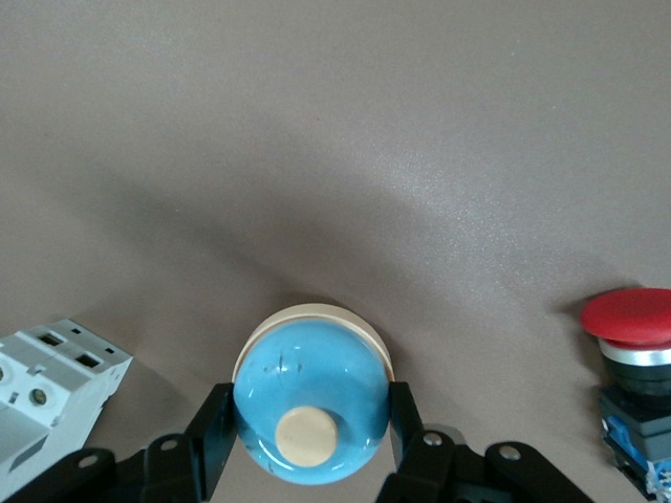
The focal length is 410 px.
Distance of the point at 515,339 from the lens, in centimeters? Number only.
17.0
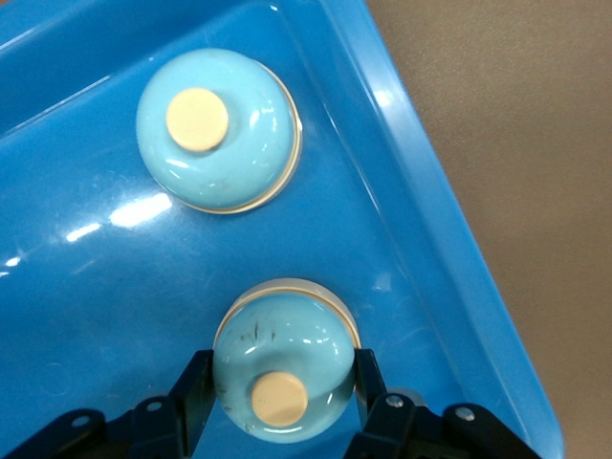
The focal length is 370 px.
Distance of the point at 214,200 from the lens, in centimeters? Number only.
13.4
